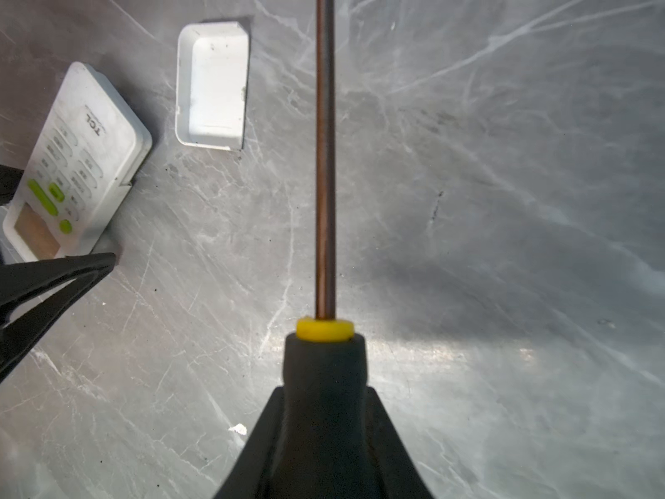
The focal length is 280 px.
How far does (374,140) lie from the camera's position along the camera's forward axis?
0.13 meters

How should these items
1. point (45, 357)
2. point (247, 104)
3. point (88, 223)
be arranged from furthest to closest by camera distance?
1. point (45, 357)
2. point (88, 223)
3. point (247, 104)

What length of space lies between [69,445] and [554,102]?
0.39 m

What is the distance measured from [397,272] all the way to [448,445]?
3.33 inches

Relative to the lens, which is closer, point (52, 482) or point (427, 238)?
point (427, 238)

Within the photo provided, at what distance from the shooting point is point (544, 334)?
0.407 ft

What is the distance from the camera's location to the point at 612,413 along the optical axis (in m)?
0.12

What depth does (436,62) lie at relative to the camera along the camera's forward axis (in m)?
0.12

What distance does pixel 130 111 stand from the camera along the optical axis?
0.506 ft

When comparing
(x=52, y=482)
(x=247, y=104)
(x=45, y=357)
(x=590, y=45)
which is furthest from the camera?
(x=52, y=482)

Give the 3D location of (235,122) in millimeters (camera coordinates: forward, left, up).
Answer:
(146, 52, 63)

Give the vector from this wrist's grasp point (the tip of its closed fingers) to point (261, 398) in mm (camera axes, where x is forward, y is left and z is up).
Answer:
(74, 39, -36)

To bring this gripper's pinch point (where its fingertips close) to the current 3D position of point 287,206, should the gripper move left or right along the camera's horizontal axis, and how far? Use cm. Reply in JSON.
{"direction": "left", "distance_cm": 2.0}

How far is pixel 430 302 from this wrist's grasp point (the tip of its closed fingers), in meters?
0.07

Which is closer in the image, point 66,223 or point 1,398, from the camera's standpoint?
point 66,223

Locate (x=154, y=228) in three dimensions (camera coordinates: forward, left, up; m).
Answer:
(0.174, 0.113, 0.012)

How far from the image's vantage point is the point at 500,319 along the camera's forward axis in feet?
0.42

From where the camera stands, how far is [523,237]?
0.395ft

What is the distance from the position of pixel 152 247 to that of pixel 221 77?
106 millimetres

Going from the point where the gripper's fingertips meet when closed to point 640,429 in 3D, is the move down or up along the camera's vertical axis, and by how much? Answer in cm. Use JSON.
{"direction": "down", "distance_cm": 2.0}

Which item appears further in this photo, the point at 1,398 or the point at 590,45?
the point at 1,398

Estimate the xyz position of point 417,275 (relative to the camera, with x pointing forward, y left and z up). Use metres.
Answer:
(0.135, -0.040, -0.012)

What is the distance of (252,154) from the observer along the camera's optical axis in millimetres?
148

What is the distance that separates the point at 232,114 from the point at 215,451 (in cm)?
19.8

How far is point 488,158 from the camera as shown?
0.12 m

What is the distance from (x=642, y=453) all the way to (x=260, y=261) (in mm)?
185

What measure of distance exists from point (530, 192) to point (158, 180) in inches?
7.70
